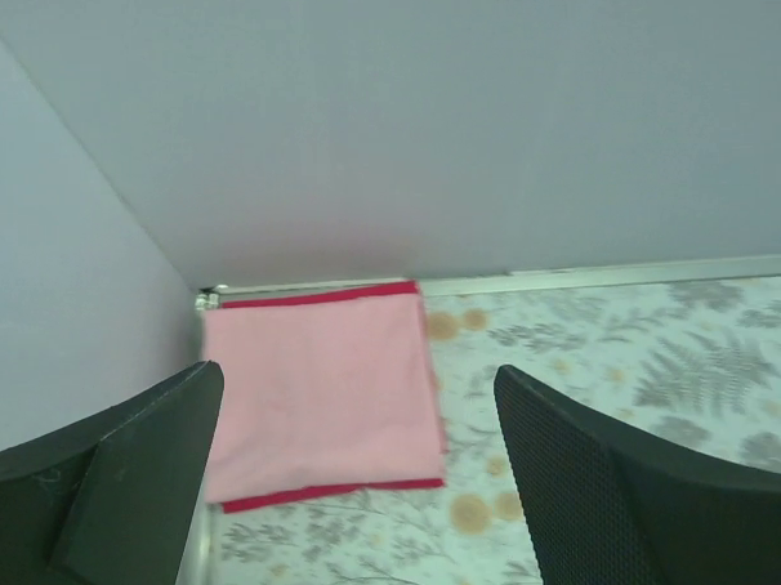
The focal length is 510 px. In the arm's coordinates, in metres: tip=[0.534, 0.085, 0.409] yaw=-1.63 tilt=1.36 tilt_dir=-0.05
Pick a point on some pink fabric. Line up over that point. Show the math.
Pink fabric: at (330, 405)
Where the gripper would land: (380, 514)
Offset right in the picture ~ -0.048 m
Offset up in the picture ~ 0.101 m
Picture right, in the arm's axes = (cos(yaw), sin(yaw)) = (cos(-1.63), sin(-1.63)) = (-0.059, -0.998)
Picture up, in the arm's axes = (-sin(yaw), cos(yaw)) = (0.998, -0.059)
Move = offset right * picture right + offset up * picture up = -0.048 * (-0.059, -0.998) + 0.101 * (0.998, -0.059) = (0.104, 0.042) m
Target = tip + move = (0.534, 0.085) + (0.104, 0.042) = (0.638, 0.127) m
Distance to move = sqrt(0.104**2 + 0.042**2) = 0.112 m
Lined up to begin with (within 0.02 m)? 0.112 >= 0.02, so no
